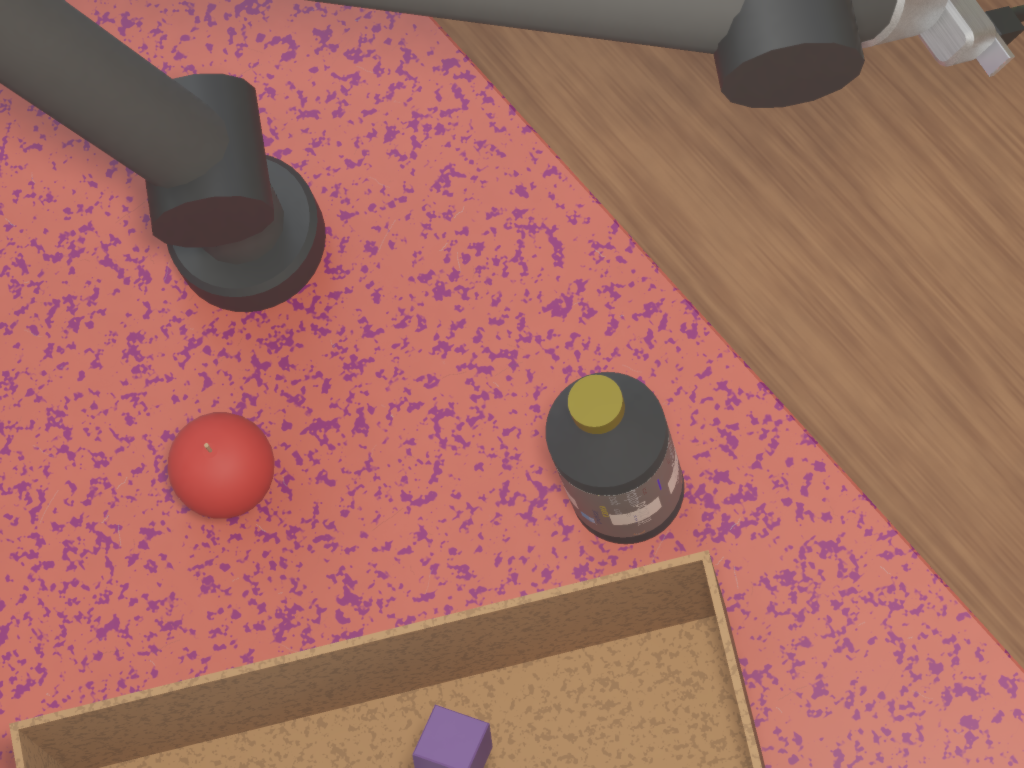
> From where this photo was taken, how far away is point (223, 172)?
1.94 m from the camera.
> What's the distance between point (93, 287) and the bottle at (615, 457)?
approx 0.40 m
> Which one is closer to the lens, the bottle at (615, 457) or point (876, 58), in this image?
The bottle at (615, 457) sits closer.
> Along the viewing direction, how far away is point (465, 126)?
2.11 m from the camera.
> What distance separates point (93, 287) from the camera?
Looks like 2.11 m.
